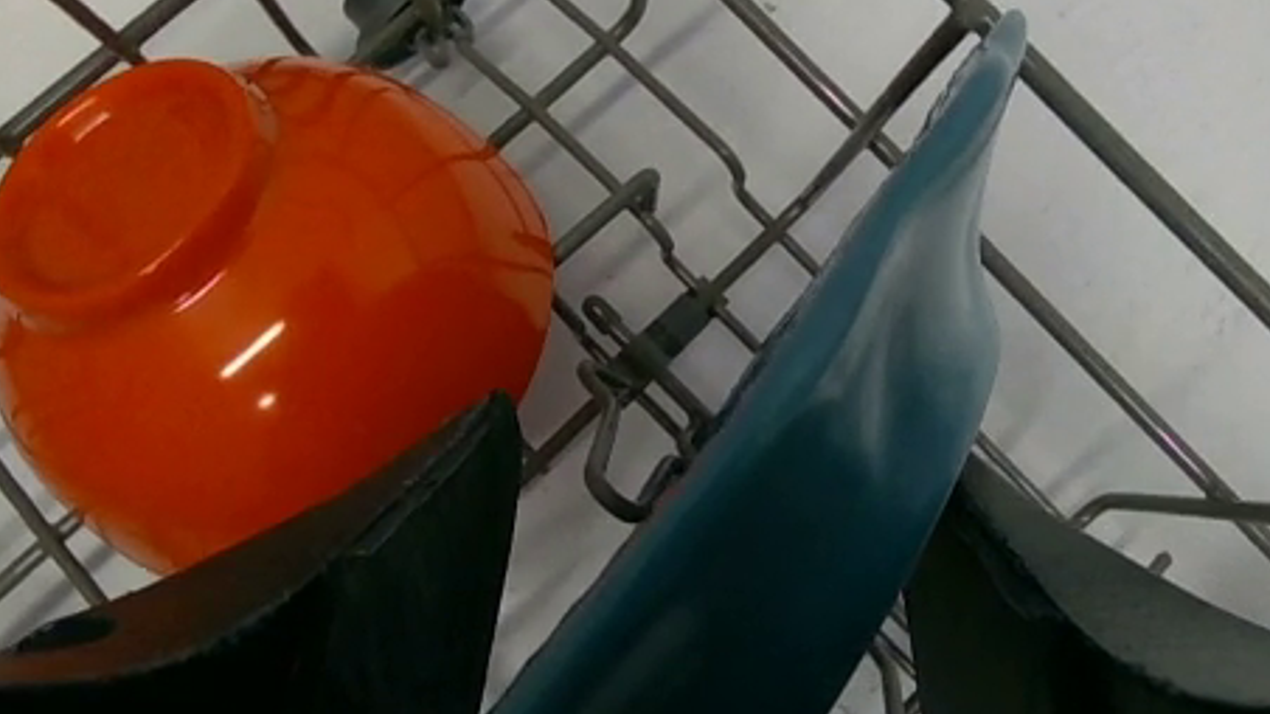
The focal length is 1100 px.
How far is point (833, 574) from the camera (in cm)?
8.9
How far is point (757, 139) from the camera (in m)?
0.325
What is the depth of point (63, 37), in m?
0.299
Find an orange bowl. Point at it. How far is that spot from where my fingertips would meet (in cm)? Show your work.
Where the fingertips would meet: pixel (705, 436), depth: about 14.9 cm
Orange bowl: pixel (268, 268), depth: about 18.4 cm
Forward = object depth - fingertip depth = 18.4 - 14.9 = 3.5 cm
Right of the fingertips: about -7.5 cm
Down from the fingertips: about -2.4 cm
Distance = sqrt(forward^2 + right^2 + down^2) = sqrt(3.5^2 + (-7.5)^2 + (-2.4)^2) = 8.6 cm
